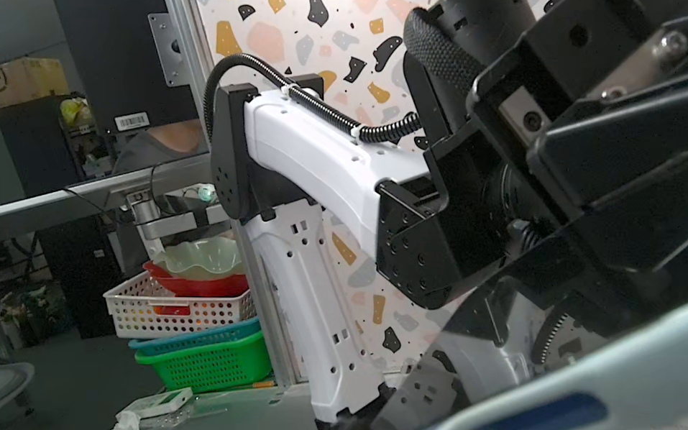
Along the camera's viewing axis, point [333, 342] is 0.45 metres out.
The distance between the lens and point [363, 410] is 0.46 metres.
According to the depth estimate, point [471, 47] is 0.21 metres from the camera.
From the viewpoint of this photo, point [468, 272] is 0.24 metres away.
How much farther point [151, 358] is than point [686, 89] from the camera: 0.81 metres.
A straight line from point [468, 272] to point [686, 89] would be 0.16 metres long.
